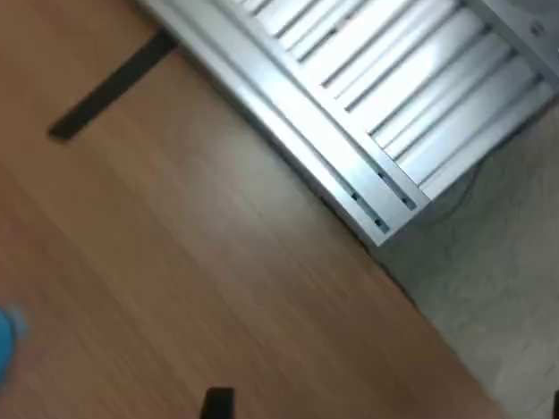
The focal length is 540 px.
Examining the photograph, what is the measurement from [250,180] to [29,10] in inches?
11.22

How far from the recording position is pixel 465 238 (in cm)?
126.5

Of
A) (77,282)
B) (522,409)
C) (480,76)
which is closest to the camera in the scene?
(480,76)

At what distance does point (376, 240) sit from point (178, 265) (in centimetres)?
19.2

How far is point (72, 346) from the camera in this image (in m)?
0.520

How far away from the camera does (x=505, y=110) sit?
49.0cm

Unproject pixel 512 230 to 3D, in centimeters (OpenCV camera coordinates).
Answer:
(53.1, 4.7, 126.1)

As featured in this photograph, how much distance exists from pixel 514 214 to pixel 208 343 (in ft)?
3.182

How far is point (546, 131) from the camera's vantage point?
1280 mm

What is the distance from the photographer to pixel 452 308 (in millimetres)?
1247

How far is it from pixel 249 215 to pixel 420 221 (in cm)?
82.7

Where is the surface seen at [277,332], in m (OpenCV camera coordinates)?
(-0.002, 0.116, 0.514)

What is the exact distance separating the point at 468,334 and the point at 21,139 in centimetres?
103.1

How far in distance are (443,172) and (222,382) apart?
278 millimetres

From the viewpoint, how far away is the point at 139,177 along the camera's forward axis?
0.536 metres

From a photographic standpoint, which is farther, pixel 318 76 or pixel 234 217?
pixel 234 217

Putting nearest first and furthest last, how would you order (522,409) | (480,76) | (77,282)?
(480,76)
(77,282)
(522,409)

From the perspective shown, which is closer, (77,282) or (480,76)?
(480,76)

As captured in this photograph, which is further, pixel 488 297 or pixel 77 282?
pixel 488 297

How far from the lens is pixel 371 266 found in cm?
51.7

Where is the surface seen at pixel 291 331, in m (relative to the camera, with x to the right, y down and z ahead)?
(0.011, 0.114, 0.513)

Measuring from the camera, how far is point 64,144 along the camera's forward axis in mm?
543

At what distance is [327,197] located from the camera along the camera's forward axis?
49.0 cm
